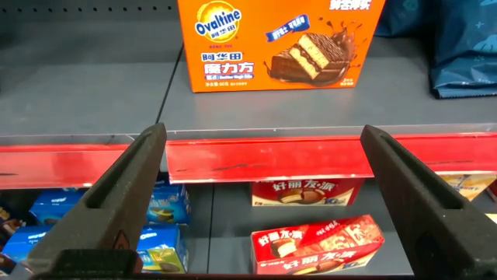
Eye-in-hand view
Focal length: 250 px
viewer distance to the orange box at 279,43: 23 centimeters
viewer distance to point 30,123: 23 centimeters
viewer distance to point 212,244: 55 centimeters
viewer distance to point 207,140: 21 centimeters
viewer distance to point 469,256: 6 centimeters
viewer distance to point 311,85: 26 centimeters
